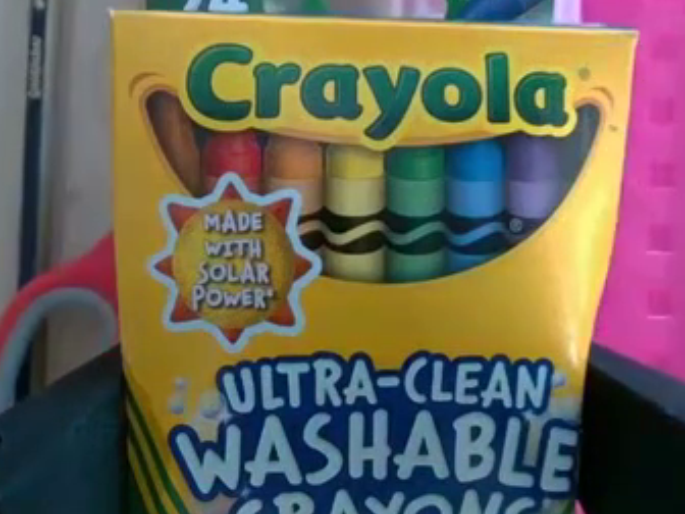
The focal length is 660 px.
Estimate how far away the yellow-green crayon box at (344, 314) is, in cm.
8.5
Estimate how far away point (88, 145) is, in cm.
16.2
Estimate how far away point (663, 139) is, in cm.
17.7
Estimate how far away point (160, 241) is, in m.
0.08
